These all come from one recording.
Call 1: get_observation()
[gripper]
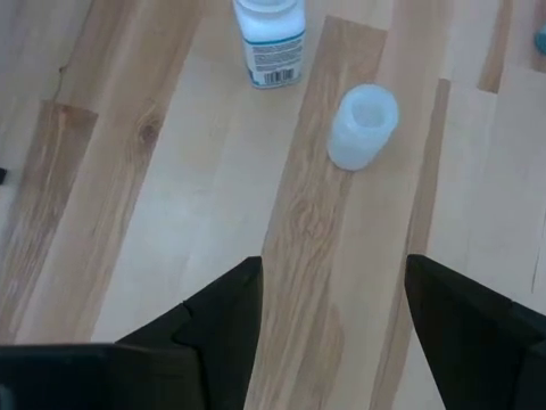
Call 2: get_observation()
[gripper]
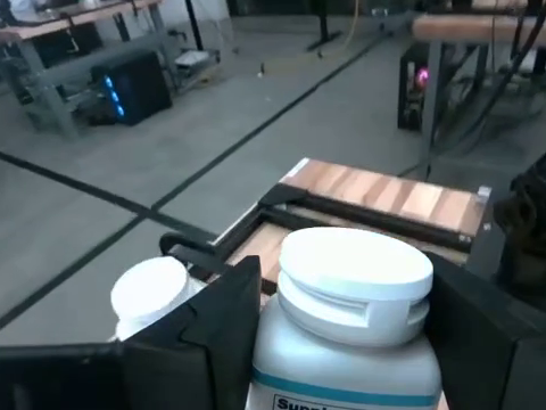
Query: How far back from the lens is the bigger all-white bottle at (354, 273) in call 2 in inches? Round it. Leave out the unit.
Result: 3
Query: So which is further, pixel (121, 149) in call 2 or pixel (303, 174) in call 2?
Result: pixel (121, 149) in call 2
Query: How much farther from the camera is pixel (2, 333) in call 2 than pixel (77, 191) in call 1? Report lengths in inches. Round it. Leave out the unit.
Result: 51
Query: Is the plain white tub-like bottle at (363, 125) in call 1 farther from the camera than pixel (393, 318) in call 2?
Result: Yep.
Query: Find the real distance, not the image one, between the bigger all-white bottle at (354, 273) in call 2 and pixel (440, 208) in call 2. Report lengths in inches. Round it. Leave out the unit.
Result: 21
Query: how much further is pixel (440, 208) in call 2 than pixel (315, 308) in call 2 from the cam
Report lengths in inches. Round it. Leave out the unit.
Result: 19
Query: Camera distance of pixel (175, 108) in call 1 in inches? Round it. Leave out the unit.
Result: 10
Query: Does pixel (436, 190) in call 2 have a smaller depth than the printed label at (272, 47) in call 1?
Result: Nope.
